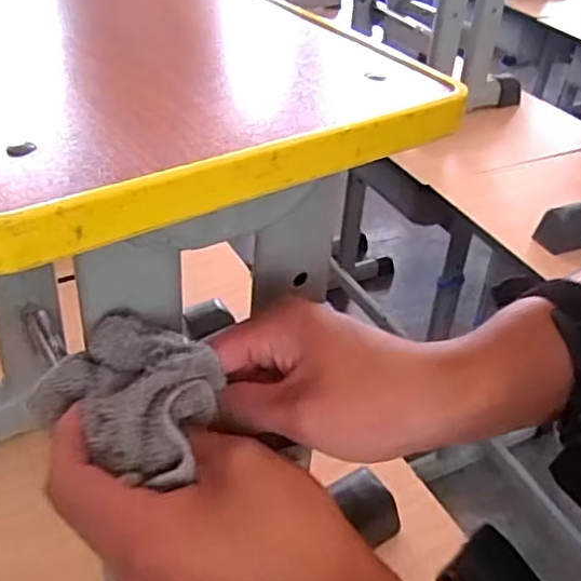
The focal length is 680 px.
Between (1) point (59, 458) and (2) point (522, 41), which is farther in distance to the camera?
(2) point (522, 41)

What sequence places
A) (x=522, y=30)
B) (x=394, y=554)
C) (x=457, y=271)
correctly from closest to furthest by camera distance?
(x=394, y=554) < (x=457, y=271) < (x=522, y=30)

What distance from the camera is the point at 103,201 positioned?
22.8 centimetres

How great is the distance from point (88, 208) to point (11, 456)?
0.482m

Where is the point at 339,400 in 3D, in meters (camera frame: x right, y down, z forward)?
(0.020, 0.045, 0.290)

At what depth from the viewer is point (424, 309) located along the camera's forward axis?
5.875 ft

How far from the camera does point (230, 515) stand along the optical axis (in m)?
0.270

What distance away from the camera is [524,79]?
186.9 centimetres

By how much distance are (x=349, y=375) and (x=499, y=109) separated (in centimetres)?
110.3

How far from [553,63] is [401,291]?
75.9cm

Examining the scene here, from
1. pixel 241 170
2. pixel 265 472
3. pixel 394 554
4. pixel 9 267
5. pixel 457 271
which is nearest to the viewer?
pixel 9 267

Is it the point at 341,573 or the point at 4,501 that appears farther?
the point at 4,501

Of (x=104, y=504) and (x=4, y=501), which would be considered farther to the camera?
(x=4, y=501)

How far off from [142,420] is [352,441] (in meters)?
0.087

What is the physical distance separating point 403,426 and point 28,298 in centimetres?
44.6

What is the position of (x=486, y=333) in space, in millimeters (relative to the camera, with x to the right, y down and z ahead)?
(90, 19, 317)

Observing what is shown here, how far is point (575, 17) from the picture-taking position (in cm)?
189.3

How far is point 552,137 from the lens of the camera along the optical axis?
1.213 meters

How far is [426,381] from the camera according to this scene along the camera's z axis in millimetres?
303

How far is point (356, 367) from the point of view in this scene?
0.982 ft

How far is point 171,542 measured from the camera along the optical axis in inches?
10.27

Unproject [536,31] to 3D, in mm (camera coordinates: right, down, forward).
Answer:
(676, -709, 1805)

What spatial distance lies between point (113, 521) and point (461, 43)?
1.158 metres
